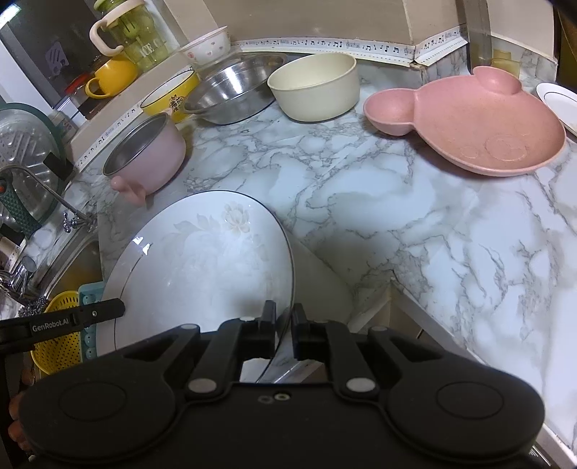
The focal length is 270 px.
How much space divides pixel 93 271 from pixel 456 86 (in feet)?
2.187

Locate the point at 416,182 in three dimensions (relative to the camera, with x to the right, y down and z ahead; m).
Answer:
(0.115, -0.054, 0.206)

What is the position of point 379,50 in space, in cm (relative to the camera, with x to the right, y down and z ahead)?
(11.5, -23.3, 24.5)

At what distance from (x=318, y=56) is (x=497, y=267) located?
32.5 cm

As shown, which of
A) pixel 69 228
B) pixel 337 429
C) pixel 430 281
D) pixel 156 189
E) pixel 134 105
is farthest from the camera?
pixel 134 105

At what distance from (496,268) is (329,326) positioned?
0.144 m

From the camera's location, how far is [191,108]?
14.77 inches

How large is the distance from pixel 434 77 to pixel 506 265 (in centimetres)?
23.1

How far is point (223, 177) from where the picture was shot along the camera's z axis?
0.994 ft

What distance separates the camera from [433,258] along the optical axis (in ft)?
0.554

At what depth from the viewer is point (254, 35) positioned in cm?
40.3

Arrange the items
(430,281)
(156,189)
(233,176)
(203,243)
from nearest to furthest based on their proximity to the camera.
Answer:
1. (430,281)
2. (203,243)
3. (233,176)
4. (156,189)

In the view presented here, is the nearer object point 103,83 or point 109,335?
point 109,335

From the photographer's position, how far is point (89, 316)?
16.4 centimetres

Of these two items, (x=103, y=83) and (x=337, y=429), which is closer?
(x=337, y=429)

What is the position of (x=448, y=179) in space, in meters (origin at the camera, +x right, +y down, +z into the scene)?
(0.142, -0.056, 0.196)

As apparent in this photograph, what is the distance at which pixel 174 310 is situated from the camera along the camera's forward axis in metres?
0.201

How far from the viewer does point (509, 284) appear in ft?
0.445

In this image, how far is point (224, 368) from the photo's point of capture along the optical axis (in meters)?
0.065

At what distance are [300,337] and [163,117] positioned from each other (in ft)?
1.199

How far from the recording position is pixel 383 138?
0.247 metres

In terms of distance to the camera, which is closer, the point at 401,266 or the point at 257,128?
the point at 401,266

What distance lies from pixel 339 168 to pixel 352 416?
0.229 meters
